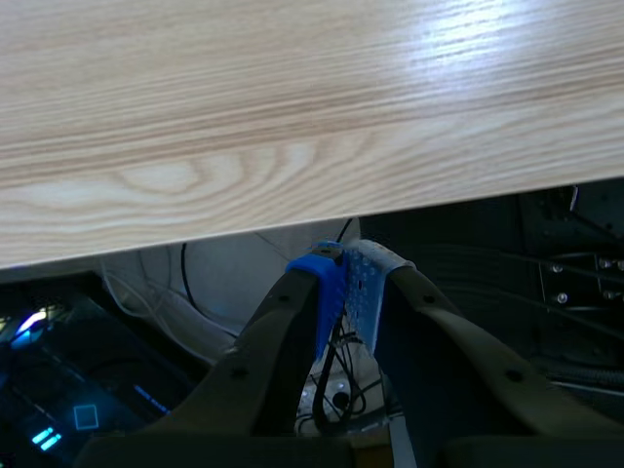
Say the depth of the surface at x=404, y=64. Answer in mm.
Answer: 163 millimetres
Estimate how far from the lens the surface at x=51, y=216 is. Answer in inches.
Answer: 6.8 inches
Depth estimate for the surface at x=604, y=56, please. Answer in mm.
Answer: 159 millimetres
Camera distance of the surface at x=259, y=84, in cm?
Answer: 16.7 centimetres
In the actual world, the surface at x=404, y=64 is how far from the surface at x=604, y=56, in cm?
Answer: 8.3 centimetres
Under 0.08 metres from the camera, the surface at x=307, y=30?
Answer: no
